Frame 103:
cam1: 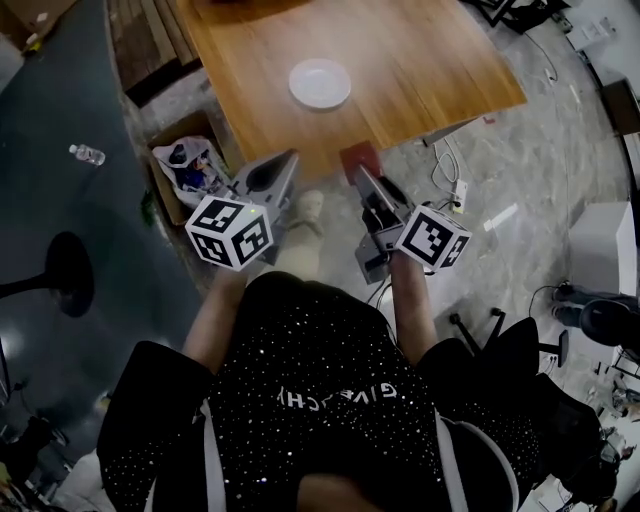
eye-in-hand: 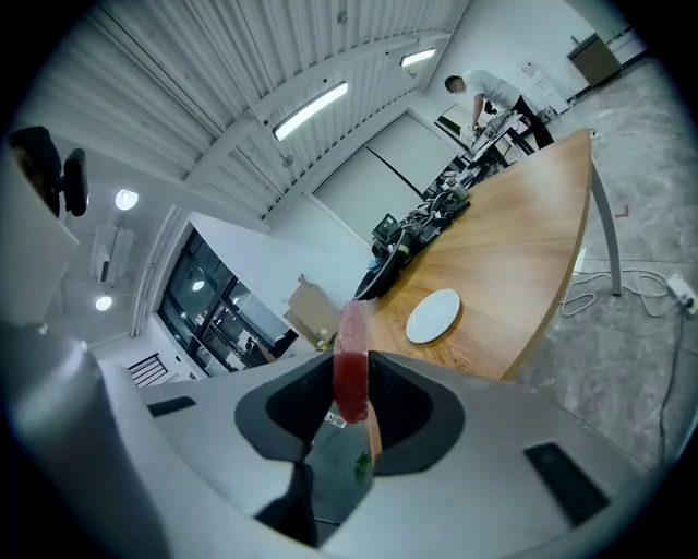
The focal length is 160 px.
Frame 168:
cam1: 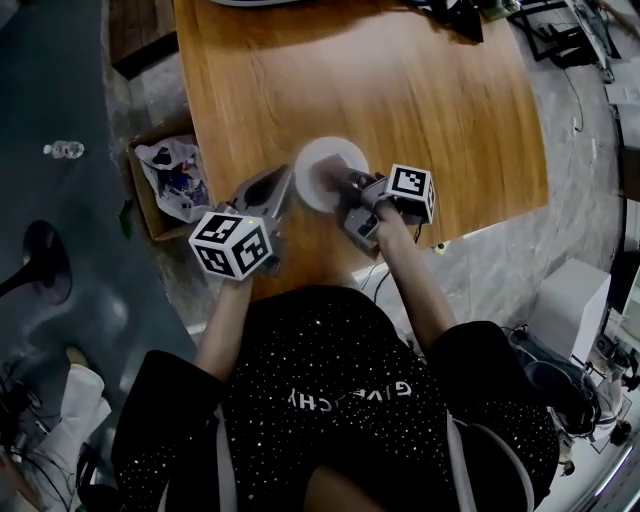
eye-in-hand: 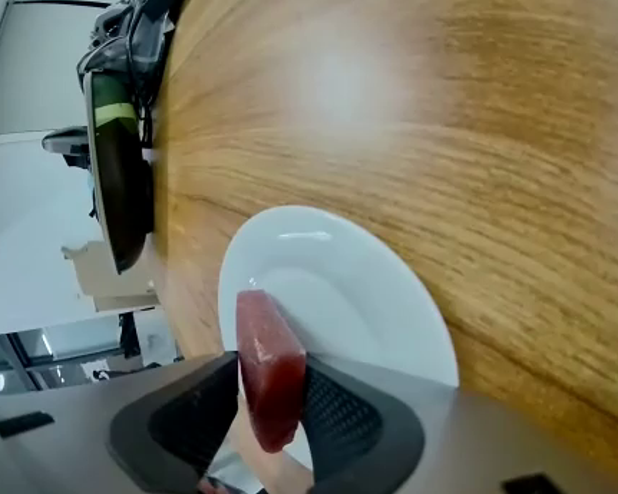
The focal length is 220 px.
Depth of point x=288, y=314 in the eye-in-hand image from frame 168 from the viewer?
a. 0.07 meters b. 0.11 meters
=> b
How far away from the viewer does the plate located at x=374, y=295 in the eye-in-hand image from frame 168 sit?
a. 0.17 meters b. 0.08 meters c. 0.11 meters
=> b
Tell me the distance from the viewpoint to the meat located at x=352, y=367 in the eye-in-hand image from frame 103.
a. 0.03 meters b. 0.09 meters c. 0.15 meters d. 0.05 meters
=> b
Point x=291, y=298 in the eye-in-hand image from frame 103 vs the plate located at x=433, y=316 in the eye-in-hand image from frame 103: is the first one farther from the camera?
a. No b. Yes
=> b
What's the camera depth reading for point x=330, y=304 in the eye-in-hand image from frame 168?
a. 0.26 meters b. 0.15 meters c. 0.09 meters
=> c
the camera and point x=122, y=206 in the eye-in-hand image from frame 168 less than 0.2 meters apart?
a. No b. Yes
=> a
